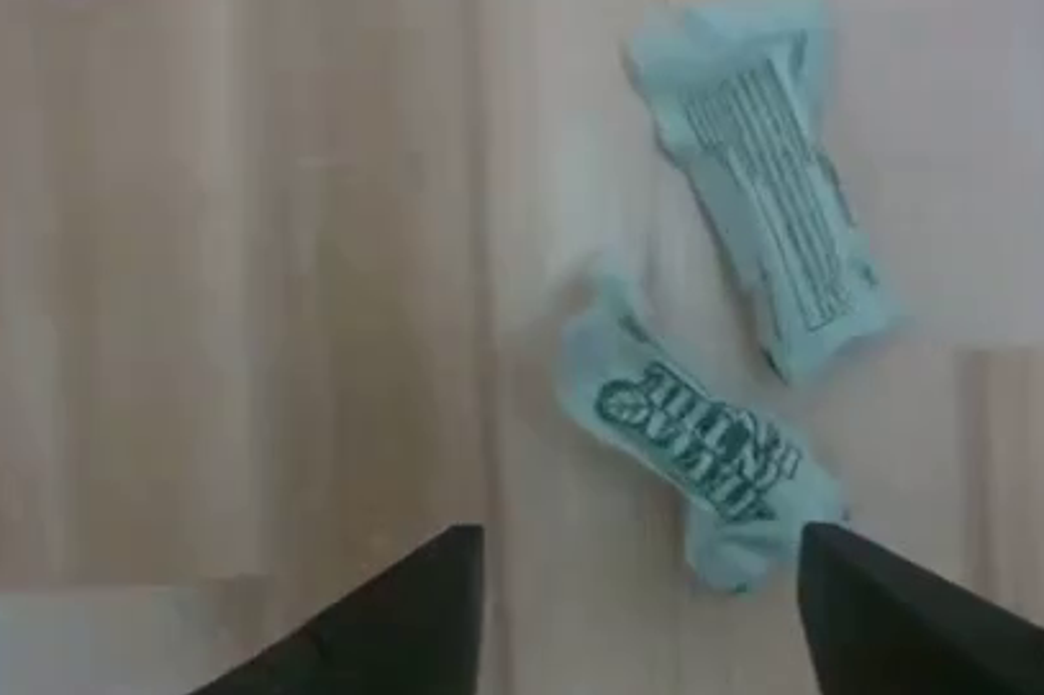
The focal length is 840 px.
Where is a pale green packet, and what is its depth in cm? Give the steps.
Pixel: (729, 62)
Endpoints: (717, 4), (825, 363)
Span in pixels = sqrt((825 - 717)**2 + (363 - 4)**2) = 375 px
True span ~ 6.1 cm
Depth = focal length * true span / span in pixels = 840 * 6.1 / 375 = 13.7 cm
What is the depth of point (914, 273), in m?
0.147
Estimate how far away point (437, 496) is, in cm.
13.5
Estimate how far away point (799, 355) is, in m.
0.137
